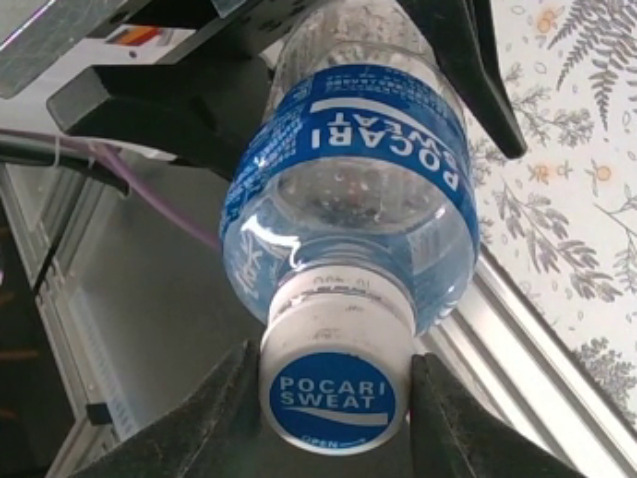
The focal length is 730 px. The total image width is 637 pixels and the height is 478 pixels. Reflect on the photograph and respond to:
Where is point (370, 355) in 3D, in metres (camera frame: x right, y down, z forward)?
(0.010, 0.021, 0.132)

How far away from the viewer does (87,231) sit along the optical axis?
958mm

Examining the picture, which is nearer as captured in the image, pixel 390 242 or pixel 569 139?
pixel 390 242

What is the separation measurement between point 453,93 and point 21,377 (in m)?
3.371

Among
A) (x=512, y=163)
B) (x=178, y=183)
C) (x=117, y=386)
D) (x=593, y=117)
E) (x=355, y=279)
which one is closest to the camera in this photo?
(x=355, y=279)

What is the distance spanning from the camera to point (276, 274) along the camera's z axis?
16.7 cm

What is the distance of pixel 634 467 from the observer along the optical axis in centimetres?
39.6

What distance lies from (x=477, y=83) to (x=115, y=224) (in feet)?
2.433

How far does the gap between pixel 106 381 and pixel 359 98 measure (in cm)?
78.8

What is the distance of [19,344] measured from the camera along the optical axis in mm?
3261

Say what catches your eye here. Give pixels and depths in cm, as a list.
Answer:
- cap (329, 392): 13.6 cm

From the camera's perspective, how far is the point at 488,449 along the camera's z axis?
3.51 inches

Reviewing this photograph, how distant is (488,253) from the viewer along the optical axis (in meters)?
0.482

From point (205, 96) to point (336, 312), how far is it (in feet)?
0.380

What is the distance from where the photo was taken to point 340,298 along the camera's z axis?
140 mm

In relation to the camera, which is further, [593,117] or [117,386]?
[117,386]

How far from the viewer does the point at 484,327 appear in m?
0.480

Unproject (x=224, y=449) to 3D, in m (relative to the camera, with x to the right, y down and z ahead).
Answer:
(-0.013, 0.029, 0.098)
